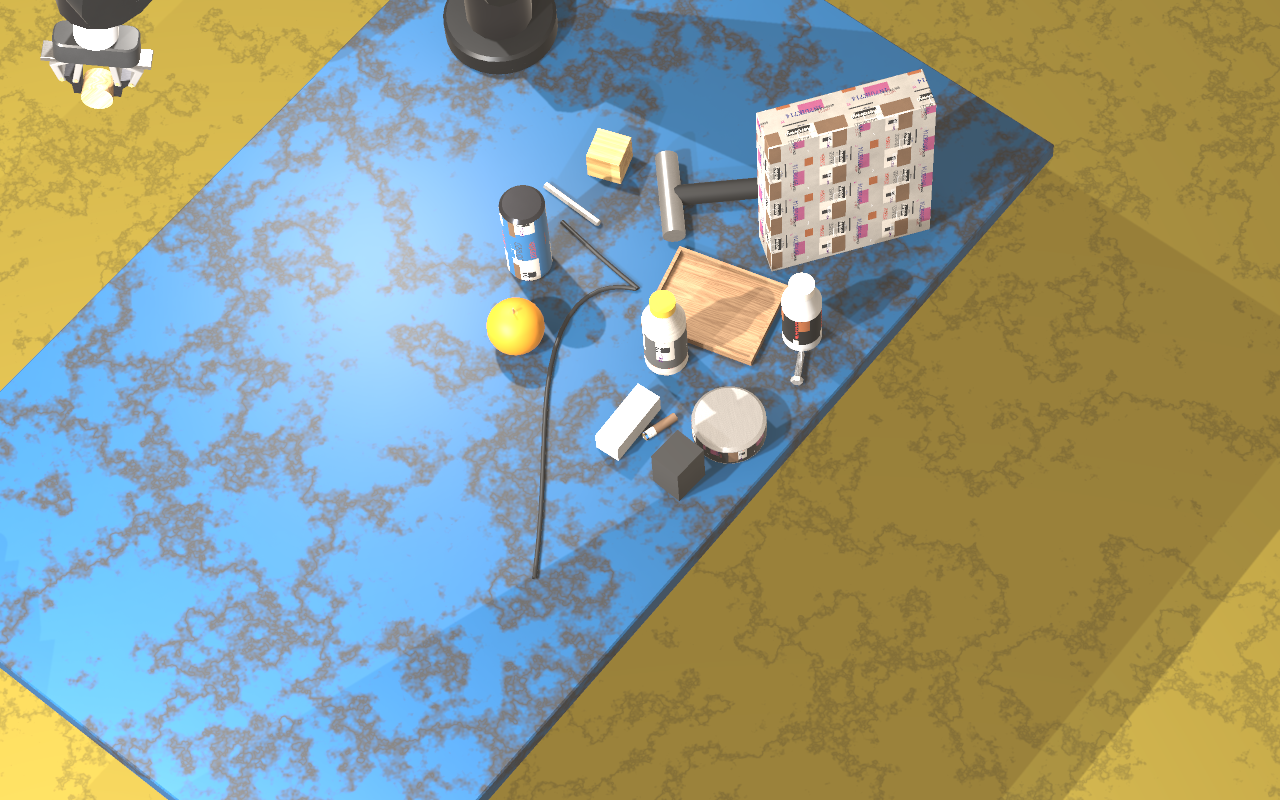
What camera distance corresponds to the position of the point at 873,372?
16.350 feet

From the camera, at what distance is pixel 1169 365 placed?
16.300ft

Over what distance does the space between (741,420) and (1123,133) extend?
4.462 feet

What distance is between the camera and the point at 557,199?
164.96 inches

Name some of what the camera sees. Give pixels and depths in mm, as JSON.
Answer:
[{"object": "battery", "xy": [659, 426], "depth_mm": 4027}, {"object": "bottle", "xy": [801, 313], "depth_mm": 4005}]

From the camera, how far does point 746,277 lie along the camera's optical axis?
4124 mm

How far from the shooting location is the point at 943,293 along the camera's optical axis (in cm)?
504.0

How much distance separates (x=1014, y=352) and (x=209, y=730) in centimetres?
155.0

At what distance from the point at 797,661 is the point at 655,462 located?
88.9cm

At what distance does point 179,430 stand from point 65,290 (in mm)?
1101

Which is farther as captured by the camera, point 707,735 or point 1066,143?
point 1066,143

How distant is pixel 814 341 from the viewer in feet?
13.34

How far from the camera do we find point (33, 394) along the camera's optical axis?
13.435ft

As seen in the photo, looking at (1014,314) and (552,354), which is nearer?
(552,354)

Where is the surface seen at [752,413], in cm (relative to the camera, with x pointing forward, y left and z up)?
(400.2, -12.7, -1.5)

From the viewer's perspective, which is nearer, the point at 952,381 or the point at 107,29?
the point at 107,29

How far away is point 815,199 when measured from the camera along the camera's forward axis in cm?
401.7

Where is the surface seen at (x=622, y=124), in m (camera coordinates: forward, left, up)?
(4.236, 0.021, 0.329)
